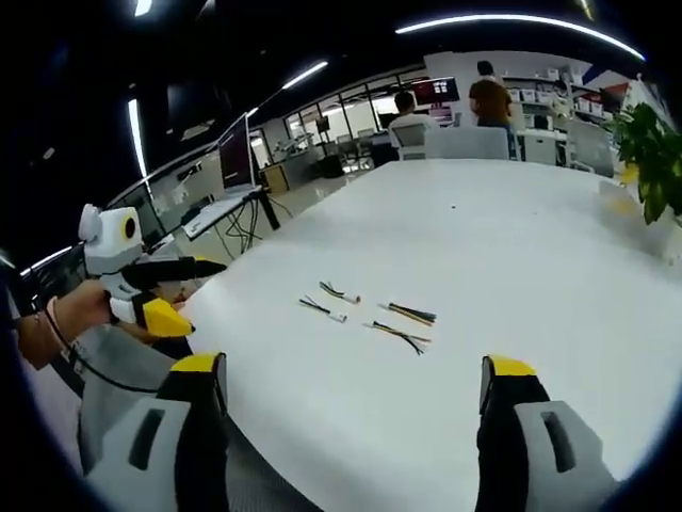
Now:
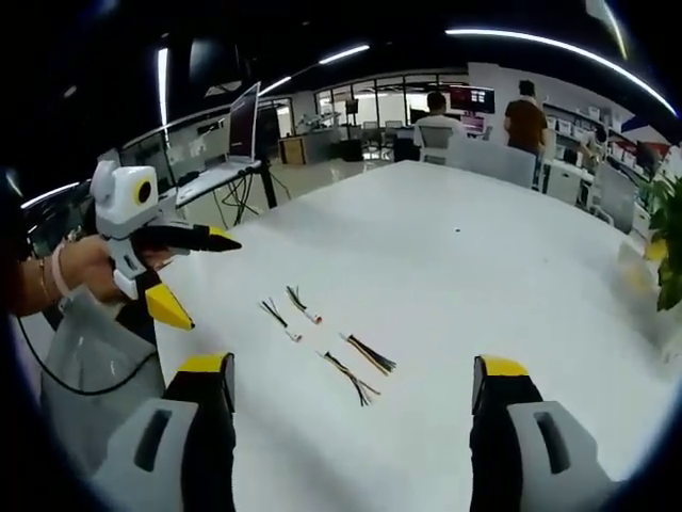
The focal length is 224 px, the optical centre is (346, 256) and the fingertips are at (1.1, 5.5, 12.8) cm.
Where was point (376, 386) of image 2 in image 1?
[426, 336]
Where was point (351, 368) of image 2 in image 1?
[399, 328]
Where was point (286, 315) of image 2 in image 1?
[325, 304]
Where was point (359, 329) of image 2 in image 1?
[395, 297]
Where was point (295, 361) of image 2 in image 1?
[345, 336]
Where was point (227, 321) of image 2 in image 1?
[270, 323]
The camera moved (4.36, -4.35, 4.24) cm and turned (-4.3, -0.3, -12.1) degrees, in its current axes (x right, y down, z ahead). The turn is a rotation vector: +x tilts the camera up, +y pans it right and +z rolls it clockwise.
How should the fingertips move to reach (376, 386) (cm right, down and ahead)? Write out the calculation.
Match in image 1: (426, 336)
Lens distortion: too large to triangulate
Estimated depth ≈ 20.7 cm
Right of the camera ≈ 3.2 cm
Down from the camera ≈ 13.7 cm
From the fingertips = (right, down, depth) - fingertips = (3.2, 13.7, 20.7) - (1.1, 5.5, 12.8) = (2.1, 8.2, 7.9) cm
Between the fingers? no
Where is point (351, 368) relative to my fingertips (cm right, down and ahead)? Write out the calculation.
Match in image 1: (399, 328)
Lens distortion: too large to triangulate
Estimated depth ≈ 22.9 cm
Right of the camera ≈ 0.5 cm
Down from the camera ≈ 12.5 cm
From the fingertips = (right, down, depth) - fingertips = (0.5, 12.5, 22.9) - (1.1, 5.5, 12.8) = (-0.6, 7.0, 10.1) cm
Between the fingers? no
